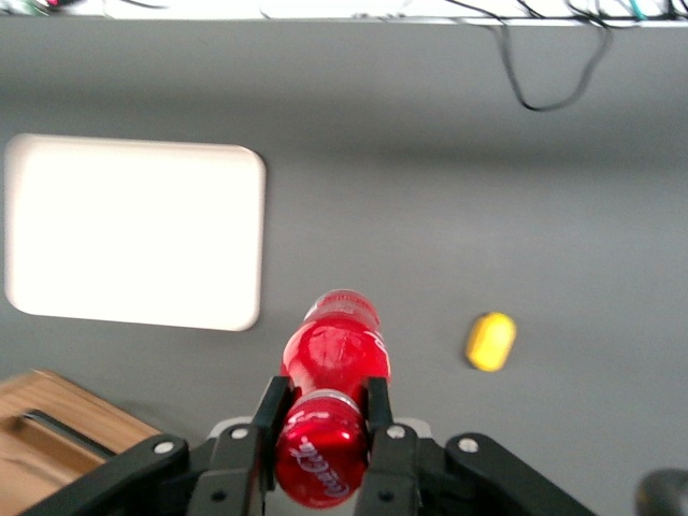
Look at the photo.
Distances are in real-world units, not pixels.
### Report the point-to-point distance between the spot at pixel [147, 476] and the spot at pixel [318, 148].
approximately 54.0 centimeters

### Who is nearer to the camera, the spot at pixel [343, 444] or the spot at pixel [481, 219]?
the spot at pixel [343, 444]

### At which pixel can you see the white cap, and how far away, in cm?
not found

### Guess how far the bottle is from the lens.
approximately 15.2 centimeters

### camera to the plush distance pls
not in the image

